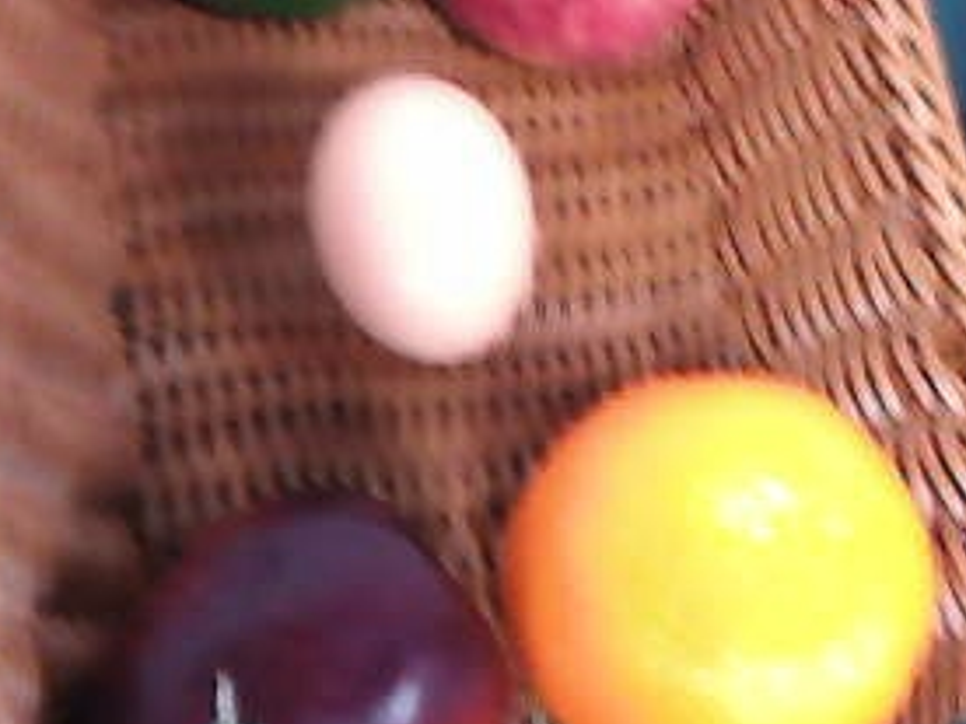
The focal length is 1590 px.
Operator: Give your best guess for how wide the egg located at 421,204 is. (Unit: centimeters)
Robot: It measures about 4.3 cm.
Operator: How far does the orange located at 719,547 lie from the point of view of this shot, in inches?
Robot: It's 10.5 in away.
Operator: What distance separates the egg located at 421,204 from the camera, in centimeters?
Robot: Depth: 29.7 cm.
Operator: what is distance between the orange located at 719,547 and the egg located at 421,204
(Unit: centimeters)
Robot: Just about 8.7 cm.
